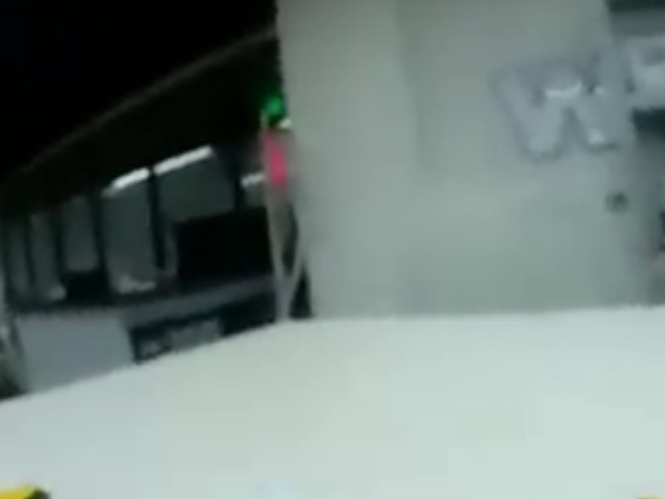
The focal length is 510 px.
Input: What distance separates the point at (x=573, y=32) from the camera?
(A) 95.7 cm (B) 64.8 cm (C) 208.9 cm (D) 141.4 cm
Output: (C)
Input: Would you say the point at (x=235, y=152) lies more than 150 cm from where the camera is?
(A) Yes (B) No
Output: (A)
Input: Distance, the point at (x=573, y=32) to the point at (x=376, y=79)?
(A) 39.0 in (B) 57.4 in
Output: (A)
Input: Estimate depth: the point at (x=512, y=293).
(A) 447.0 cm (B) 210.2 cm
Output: (B)
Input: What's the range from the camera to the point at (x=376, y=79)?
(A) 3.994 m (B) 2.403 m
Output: (B)
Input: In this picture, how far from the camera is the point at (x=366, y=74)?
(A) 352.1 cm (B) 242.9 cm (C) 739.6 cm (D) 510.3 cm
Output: (B)
